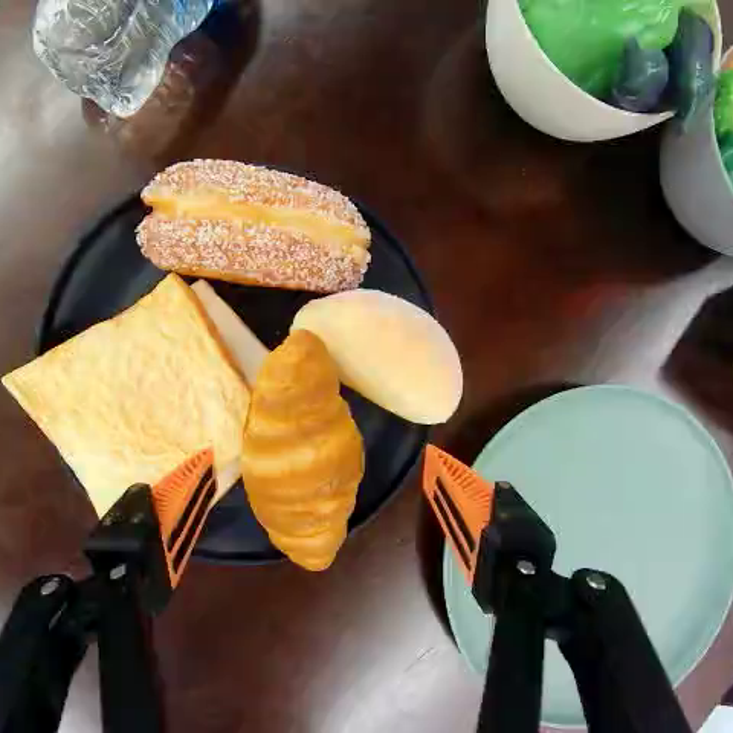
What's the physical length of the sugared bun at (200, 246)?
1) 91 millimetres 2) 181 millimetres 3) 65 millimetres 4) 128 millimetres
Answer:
4
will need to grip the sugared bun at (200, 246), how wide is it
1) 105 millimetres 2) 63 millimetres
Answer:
2
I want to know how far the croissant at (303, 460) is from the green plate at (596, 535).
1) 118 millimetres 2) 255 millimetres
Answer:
2
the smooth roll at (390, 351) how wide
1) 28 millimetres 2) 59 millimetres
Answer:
2
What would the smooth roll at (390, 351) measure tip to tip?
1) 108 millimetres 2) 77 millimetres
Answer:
1
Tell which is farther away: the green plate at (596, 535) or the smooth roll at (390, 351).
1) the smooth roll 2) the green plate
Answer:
2
